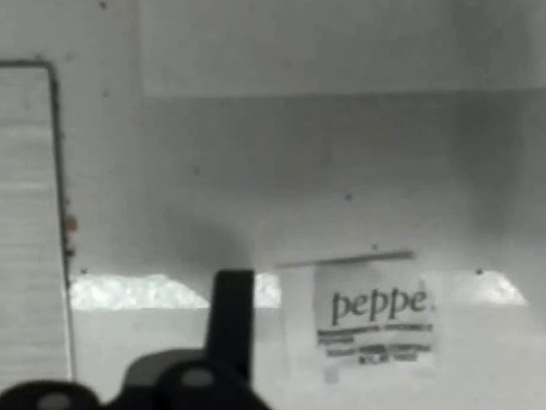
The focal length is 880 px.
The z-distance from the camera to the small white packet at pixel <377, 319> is 173 millimeters.
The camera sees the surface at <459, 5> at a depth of 154 millimeters.
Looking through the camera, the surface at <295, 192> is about 164 millimeters away.
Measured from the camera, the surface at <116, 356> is 173 millimeters away.
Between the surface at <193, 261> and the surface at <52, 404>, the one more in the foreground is the surface at <52, 404>.
